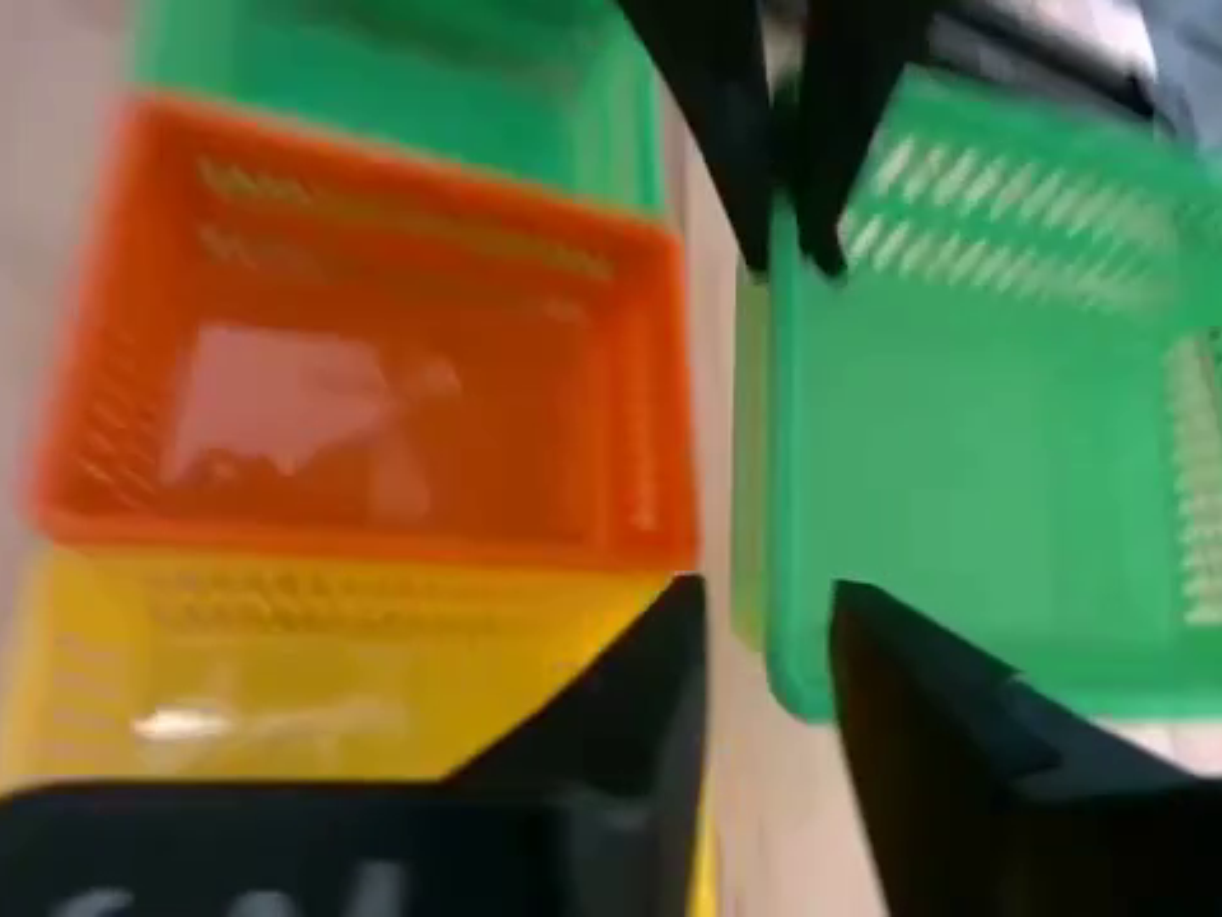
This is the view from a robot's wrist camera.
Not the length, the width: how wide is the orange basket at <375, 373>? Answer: roughly 15.1 cm
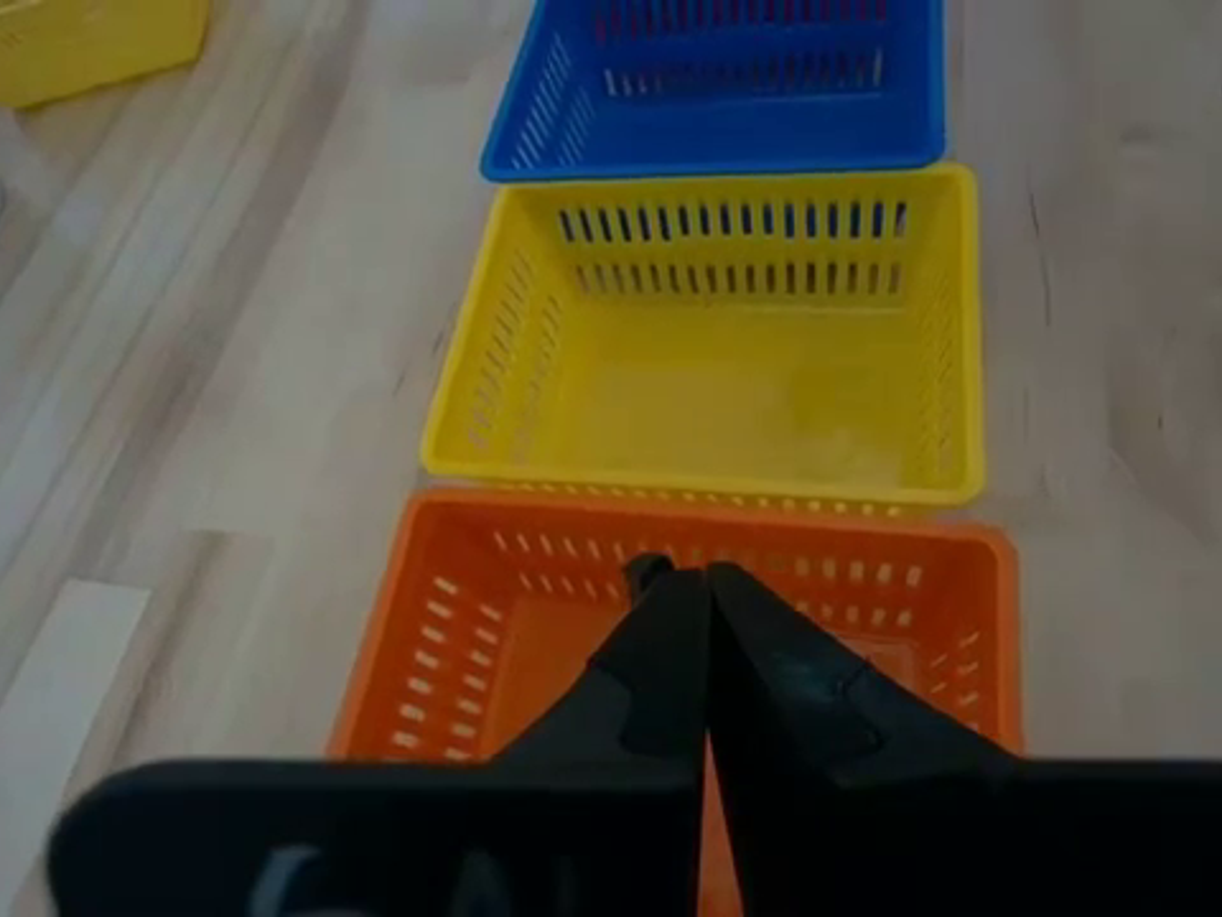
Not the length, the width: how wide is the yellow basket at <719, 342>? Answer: roughly 15.1 cm
